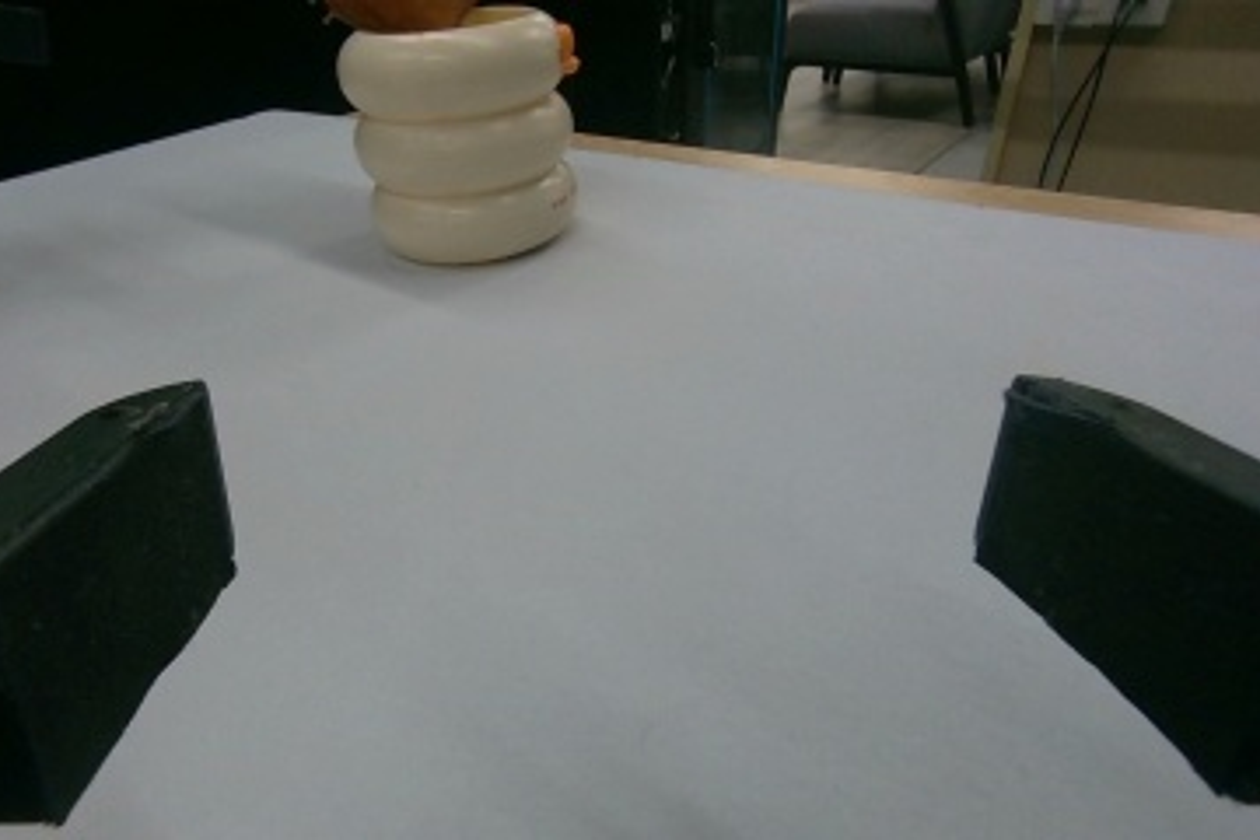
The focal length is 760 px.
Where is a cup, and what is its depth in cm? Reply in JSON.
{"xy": [463, 145], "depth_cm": 32.6}
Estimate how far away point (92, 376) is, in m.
0.30
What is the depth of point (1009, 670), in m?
0.16
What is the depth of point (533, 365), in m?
0.28
